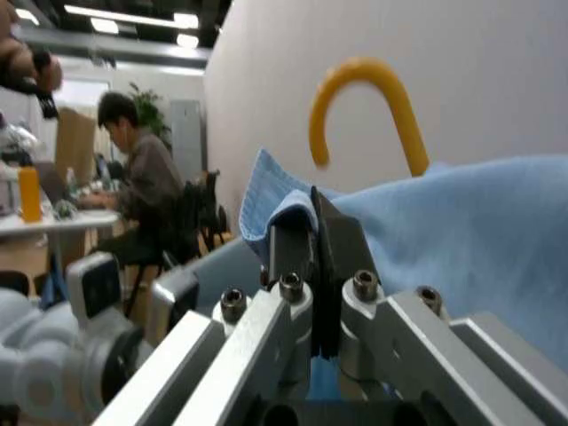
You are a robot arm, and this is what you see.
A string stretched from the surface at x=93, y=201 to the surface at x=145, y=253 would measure 0.36 m.
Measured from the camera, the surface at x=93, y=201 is 1.66 m away.
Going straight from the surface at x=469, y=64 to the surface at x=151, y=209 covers 1.60 m.
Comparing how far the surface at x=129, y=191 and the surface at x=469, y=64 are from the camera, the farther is the surface at x=129, y=191.
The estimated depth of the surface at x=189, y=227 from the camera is 1.97 m.
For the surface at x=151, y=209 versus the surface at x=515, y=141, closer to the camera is the surface at x=515, y=141.
